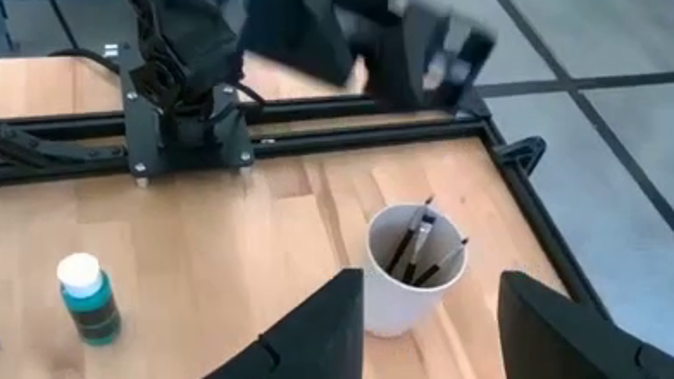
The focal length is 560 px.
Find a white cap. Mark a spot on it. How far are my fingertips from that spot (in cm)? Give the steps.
Where the fingertips would meet: pixel (439, 293), depth ~ 10.9 cm
White cap: pixel (80, 266), depth ~ 40.8 cm
Ahead = object depth - fingertip depth = 40.8 - 10.9 = 29.9 cm
Right of the fingertips ~ -23.4 cm
Down from the fingertips ~ 3.1 cm
Straight-line distance = sqrt(ahead**2 + right**2 + down**2) = sqrt(29.9**2 + (-23.4)**2 + 3.1**2) = 38.1 cm
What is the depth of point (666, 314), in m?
1.707
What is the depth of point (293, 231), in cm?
58.8
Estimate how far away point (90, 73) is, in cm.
66.1
